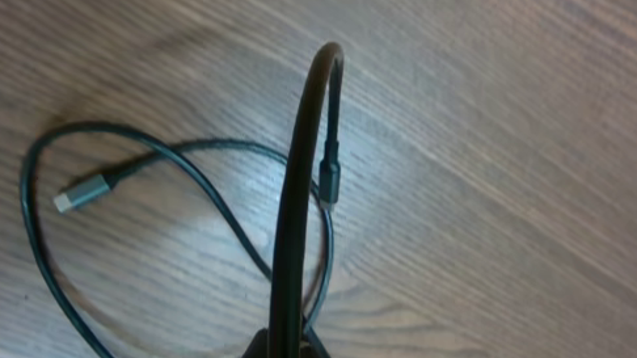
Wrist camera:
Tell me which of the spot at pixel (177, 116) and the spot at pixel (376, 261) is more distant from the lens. the spot at pixel (376, 261)
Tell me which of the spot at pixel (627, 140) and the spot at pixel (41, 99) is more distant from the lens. the spot at pixel (627, 140)
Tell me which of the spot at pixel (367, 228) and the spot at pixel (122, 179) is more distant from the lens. the spot at pixel (367, 228)
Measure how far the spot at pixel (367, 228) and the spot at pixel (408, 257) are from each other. 3.5 cm
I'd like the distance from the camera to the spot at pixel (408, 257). 27.4 cm
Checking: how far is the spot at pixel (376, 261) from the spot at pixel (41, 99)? 20.6 cm
